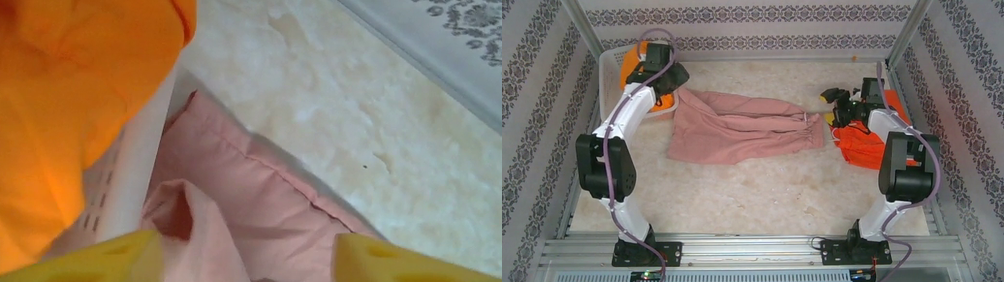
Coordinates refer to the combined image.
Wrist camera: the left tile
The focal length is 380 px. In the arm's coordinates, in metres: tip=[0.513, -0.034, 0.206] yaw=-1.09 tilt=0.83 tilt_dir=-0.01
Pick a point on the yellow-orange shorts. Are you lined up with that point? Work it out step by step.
Yellow-orange shorts: pixel (39, 50)
Going straight down, the gripper lands at: (119, 224)
Gap right in the picture ≈ -0.054 m
Gap up in the picture ≈ 0.061 m
Picture right, in the arm's axes = (cos(yaw), sin(yaw)) = (cos(-1.09), sin(-1.09)) = (0.462, -0.887)
Picture up, in the arm's axes = (-sin(yaw), cos(yaw)) = (0.887, 0.462)
Move = gap right × picture right + gap up × picture up = -0.054 × (0.462, -0.887) + 0.061 × (0.887, 0.462) = (0.029, 0.076) m
Target = tip + move = (0.513, -0.034) + (0.029, 0.076) = (0.542, 0.042) m
Length of the move = √(0.029² + 0.076²) = 0.081 m
Lined up (within 0.02 m)? 0.081 ≥ 0.02, so no
